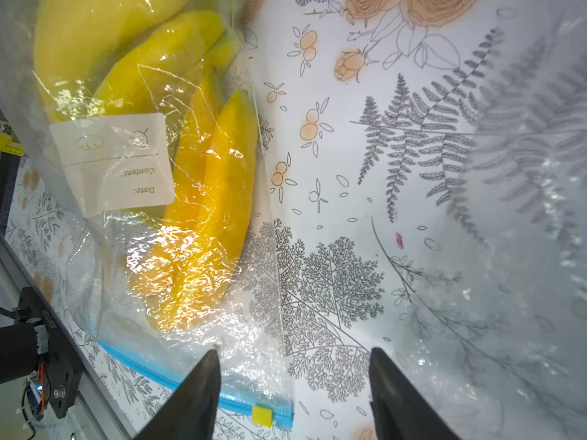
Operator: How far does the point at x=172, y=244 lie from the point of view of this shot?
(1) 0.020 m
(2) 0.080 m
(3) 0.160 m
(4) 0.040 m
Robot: 3
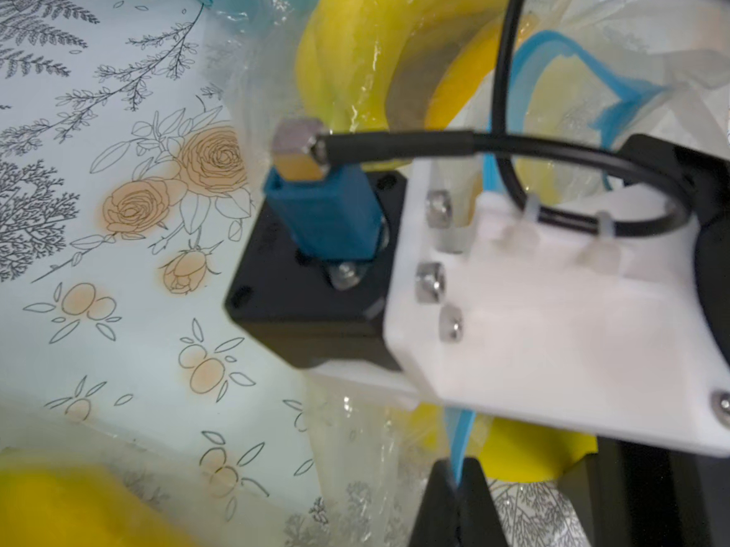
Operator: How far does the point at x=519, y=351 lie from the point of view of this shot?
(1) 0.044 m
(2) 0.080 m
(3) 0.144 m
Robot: 2
